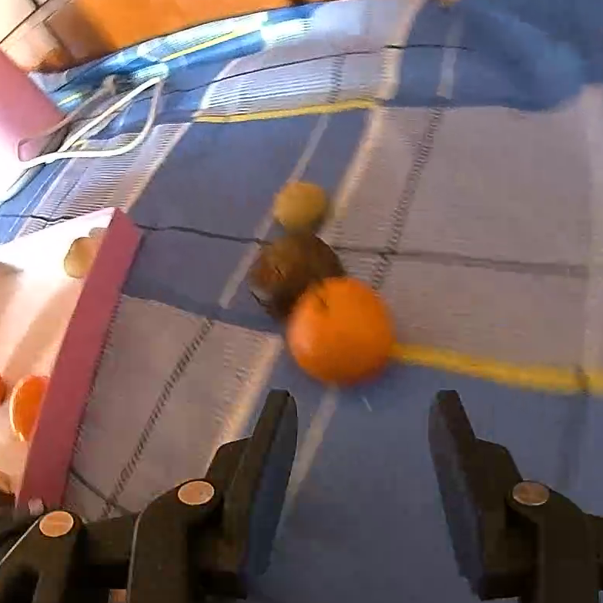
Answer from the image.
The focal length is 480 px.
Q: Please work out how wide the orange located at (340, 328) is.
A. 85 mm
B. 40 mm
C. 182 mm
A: B
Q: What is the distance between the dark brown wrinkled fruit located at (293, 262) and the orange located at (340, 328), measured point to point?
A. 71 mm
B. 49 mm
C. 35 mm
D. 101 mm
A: B
